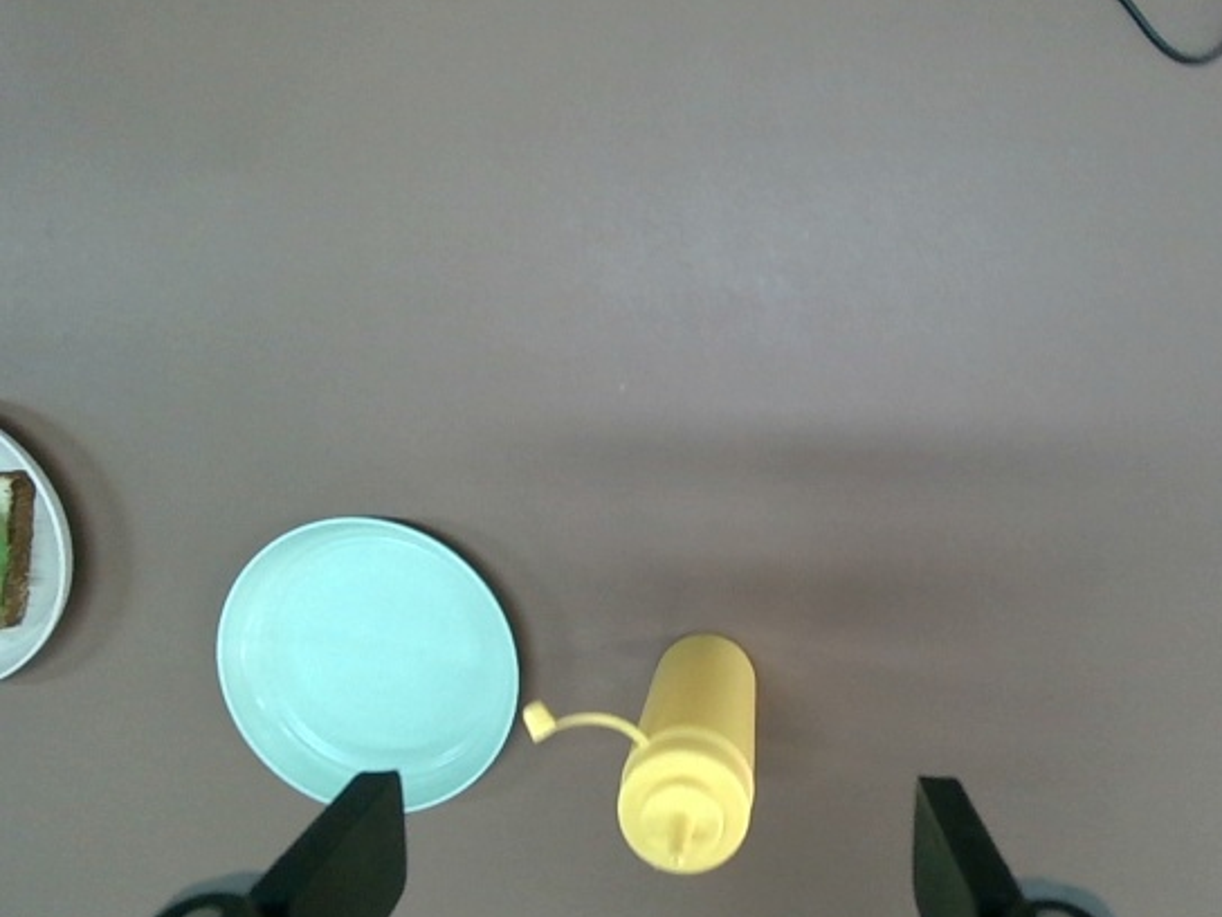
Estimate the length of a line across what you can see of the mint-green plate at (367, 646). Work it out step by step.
Actual span ~ 19.6 cm
Opposite edges: (219, 646), (516, 677)
Span in the image = sqrt((516 - 219)**2 + (677 - 646)**2) = 299 px
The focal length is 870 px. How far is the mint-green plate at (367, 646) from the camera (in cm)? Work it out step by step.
Distance from the camera = focal length * actual span / span in the image = 870 * 19.6 / 299 = 57.0 cm
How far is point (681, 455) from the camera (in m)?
0.537
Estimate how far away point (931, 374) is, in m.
0.516
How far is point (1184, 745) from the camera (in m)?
0.540
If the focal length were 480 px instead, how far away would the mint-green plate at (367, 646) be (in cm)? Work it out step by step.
Distance from the camera = focal length * actual span / span in the image = 480 * 19.6 / 299 = 31.5 cm
